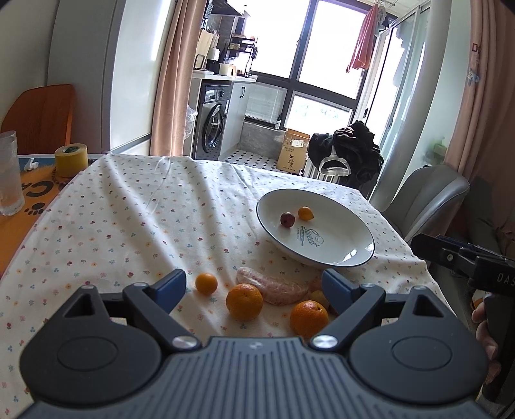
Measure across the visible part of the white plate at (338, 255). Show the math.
Real size ≈ 20.4 cm
Opposite edges: (258, 200), (370, 259)
Size in the image = √((370 - 258)² + (259 - 200)²) = 127 px
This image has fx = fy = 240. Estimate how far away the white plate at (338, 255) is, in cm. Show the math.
Depth = focal length × real size / size in the image = 240 × 20.4 / 127 = 38.6 cm
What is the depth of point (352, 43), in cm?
203.0
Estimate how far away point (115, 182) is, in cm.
39.3
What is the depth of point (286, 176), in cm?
61.4
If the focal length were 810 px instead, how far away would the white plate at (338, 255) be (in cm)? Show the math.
Depth = focal length × real size / size in the image = 810 × 20.4 / 127 = 130.1 cm
